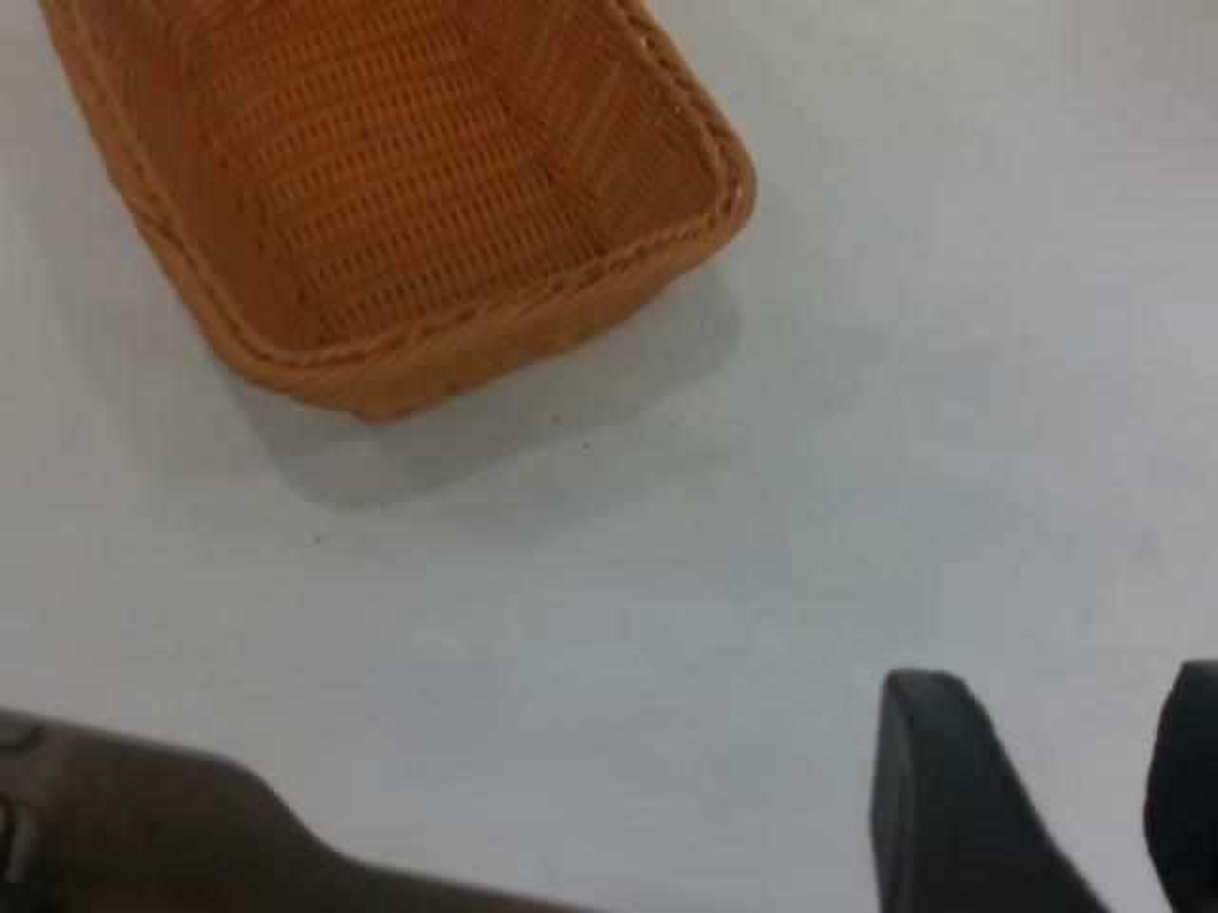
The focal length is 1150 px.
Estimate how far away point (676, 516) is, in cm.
45.0
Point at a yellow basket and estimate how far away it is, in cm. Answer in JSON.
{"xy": [402, 191], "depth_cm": 50.0}
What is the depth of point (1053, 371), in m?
0.49
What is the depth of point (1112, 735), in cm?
42.1
